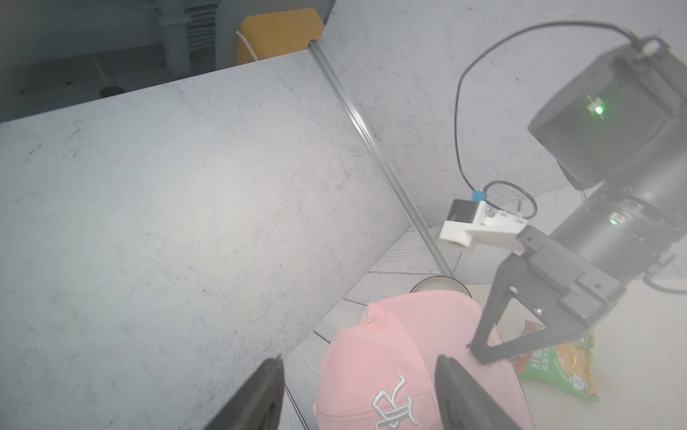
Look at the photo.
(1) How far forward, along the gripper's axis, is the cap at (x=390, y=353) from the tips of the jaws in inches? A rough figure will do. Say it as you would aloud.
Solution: three inches
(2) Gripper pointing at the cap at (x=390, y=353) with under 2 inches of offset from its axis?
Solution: no
